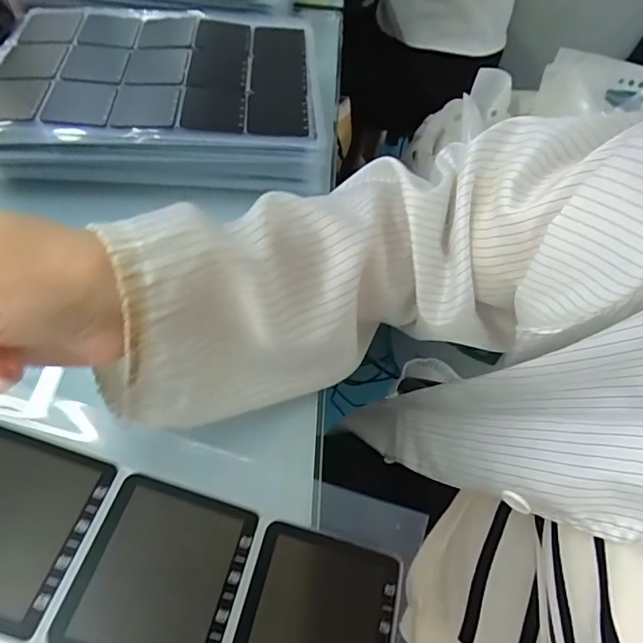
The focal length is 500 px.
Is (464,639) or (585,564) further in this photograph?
(464,639)

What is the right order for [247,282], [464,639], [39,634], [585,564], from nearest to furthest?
[39,634]
[247,282]
[585,564]
[464,639]

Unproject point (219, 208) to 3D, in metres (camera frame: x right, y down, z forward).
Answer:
(-0.088, -0.098, 0.429)

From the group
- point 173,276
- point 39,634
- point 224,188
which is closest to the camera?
point 39,634

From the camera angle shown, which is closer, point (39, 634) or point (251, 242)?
point (39, 634)

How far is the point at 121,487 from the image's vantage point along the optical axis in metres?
0.173

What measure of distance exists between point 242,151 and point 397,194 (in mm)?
143

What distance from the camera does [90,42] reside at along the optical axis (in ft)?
1.459

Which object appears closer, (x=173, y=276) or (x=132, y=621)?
(x=132, y=621)

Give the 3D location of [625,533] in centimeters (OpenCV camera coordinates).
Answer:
(13.9, 9.7, 23.2)

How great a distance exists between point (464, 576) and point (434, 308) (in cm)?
18.3

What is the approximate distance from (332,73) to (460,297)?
356 mm

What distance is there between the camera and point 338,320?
0.268 m

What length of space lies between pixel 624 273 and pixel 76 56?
0.465 metres

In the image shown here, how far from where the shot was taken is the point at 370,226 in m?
0.277

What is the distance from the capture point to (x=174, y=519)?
0.172 m

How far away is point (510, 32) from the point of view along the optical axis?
96.9cm

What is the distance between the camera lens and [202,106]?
16.93 inches

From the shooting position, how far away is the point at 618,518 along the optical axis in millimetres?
237

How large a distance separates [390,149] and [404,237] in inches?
57.81

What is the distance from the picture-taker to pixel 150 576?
0.160 meters

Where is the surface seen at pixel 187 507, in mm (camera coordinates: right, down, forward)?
(-47, 65, 175)

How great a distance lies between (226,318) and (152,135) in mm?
227
